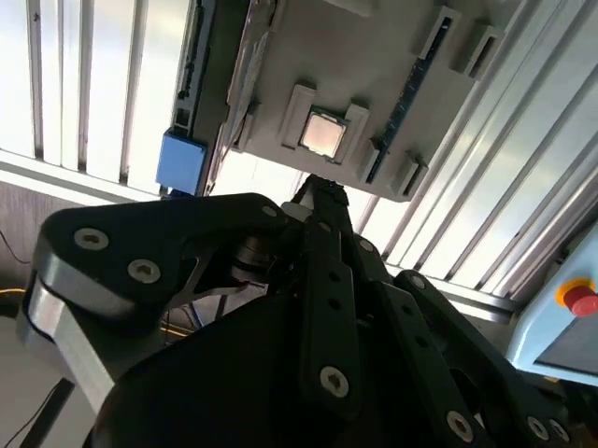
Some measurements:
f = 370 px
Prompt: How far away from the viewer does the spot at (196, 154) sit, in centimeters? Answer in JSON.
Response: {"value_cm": 17.5}

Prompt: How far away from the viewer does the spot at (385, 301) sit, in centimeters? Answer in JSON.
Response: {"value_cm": 9.5}

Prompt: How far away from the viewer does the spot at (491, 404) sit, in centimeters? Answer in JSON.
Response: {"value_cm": 9.1}

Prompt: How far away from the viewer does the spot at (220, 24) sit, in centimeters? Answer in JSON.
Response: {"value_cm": 15.1}

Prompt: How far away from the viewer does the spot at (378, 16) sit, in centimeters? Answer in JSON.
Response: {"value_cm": 27.5}

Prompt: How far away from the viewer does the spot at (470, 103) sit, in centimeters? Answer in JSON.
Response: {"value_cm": 31.4}

